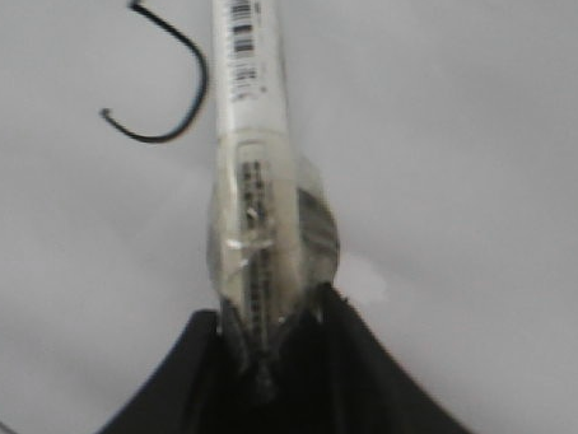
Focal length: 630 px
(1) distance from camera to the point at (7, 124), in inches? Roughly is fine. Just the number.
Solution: 9
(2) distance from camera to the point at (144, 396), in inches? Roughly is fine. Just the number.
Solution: 3
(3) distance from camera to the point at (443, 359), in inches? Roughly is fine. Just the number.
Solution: 8
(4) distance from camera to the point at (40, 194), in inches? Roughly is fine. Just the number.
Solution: 10
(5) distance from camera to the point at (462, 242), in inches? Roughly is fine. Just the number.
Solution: 7
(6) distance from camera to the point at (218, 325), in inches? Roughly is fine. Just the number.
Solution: 4
